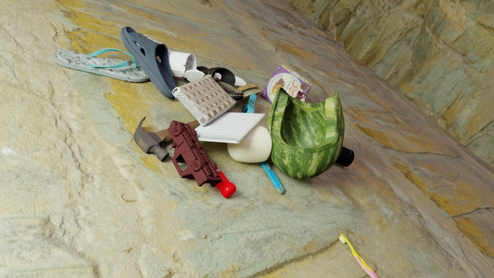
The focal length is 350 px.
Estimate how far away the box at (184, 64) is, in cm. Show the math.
Edges: (172, 74), (205, 74)
Physical span parallel to the image plane ≈ 10.2 cm
Apparent span = 205 − 172 = 33 px
Depth = focal length × physical span / apparent span = 350 × 10.2 / 33 = 108.2 cm
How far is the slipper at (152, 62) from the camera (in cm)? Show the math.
Edges: (121, 29), (174, 97)
Physical span parallel to the image plane ≈ 25.0 cm
Apparent span = √((174 − 121)² + (97 − 29)²) = 86 px
Depth = focal length × physical span / apparent span = 350 × 25.0 / 86 = 101.7 cm
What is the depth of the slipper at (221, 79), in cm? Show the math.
Edges: (199, 66), (241, 99)
Physical span parallel to the image plane ≈ 17.2 cm
Apparent span = √((241 − 199)² + (99 − 66)²) = 53 px
Depth = focal length × physical span / apparent span = 350 × 17.2 / 53 = 113.6 cm
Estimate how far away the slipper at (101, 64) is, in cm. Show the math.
Edges: (53, 58), (145, 73)
Physical span parallel to the image plane ≈ 25.6 cm
Apparent span = √((145 − 53)² + (73 − 58)²) = 93 px
Depth = focal length × physical span / apparent span = 350 × 25.6 / 93 = 96.3 cm
